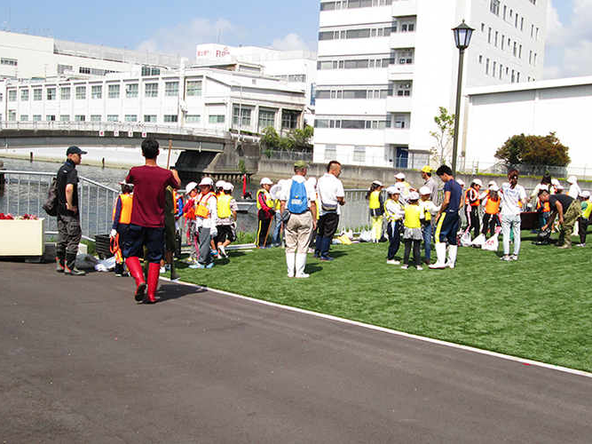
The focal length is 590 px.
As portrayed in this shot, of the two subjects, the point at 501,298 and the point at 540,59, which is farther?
the point at 540,59

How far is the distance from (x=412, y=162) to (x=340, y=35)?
1744 cm

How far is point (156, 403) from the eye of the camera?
4449mm

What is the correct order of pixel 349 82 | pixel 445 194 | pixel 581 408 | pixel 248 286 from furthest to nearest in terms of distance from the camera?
pixel 349 82 → pixel 445 194 → pixel 248 286 → pixel 581 408

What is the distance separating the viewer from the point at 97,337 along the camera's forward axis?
5932mm

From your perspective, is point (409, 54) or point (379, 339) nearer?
point (379, 339)

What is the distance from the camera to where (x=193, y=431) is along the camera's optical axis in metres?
4.04

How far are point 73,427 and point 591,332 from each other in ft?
18.9

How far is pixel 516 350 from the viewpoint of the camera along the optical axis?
6068mm

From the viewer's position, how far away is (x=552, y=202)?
1458 cm

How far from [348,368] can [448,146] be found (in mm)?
51551

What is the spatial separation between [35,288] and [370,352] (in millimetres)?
4730

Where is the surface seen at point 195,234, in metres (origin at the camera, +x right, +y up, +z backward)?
(-1.77, -0.23, -10.47)

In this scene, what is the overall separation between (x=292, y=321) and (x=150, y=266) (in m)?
2.02

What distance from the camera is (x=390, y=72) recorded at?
58.1 metres

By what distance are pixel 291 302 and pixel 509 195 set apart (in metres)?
5.83

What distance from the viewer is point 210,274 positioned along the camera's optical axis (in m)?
9.56

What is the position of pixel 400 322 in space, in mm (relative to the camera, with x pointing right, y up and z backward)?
(1244, -1196, -6941)

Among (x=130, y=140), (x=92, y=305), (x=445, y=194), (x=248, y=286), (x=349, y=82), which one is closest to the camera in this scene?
(x=92, y=305)

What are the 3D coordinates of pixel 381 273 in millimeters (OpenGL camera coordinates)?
(1489, -891, -10216)

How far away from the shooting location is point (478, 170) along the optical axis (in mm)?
47403

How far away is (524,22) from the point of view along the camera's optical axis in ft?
208

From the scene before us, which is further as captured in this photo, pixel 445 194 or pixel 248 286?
pixel 445 194
